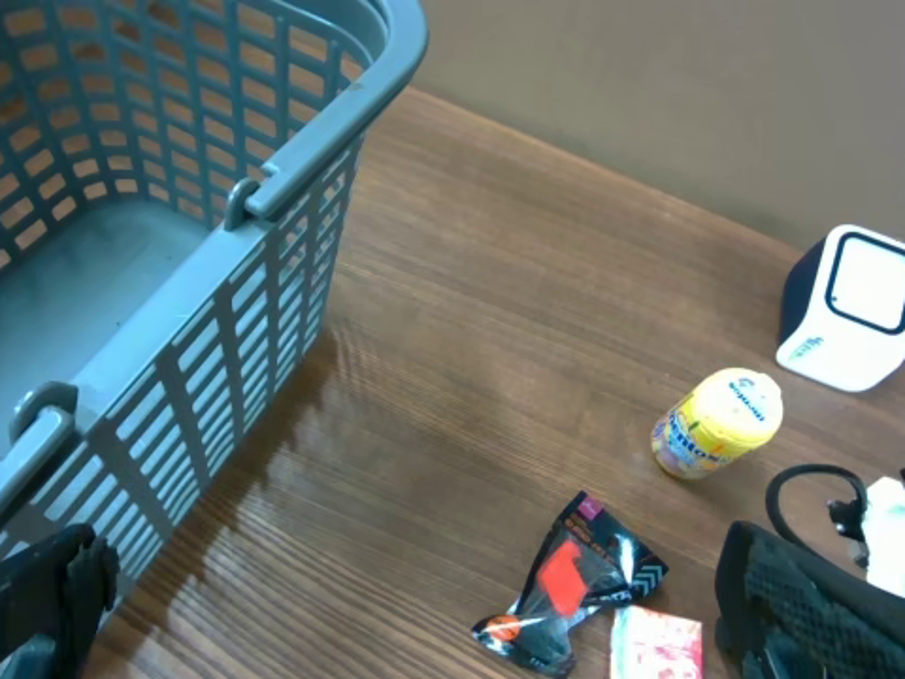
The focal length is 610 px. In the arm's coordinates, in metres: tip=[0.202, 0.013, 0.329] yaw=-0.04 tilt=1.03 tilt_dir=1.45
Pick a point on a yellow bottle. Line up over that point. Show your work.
Yellow bottle: pixel (724, 421)
Spot straight below the gripper: below the picture
Error right in the picture ~ 0.256 m
Error up in the picture ~ 0.159 m
Picture right, in the arm's axes = (cos(yaw), sin(yaw)) = (cos(-0.04), sin(-0.04)) = (0.999, -0.040)
Picture up, in the arm's axes = (-sin(yaw), cos(yaw)) = (0.040, 0.999)
Move = error right * picture right + error up * picture up = 0.256 * (0.999, -0.040) + 0.159 * (0.040, 0.999) = (0.262, 0.149) m
Target = tip + move = (0.202, 0.013) + (0.262, 0.149) = (0.464, 0.162) m
Distance to move = sqrt(0.262**2 + 0.149**2) = 0.301 m
Lined up before moving (within 0.02 m)? 0.301 >= 0.02, so no
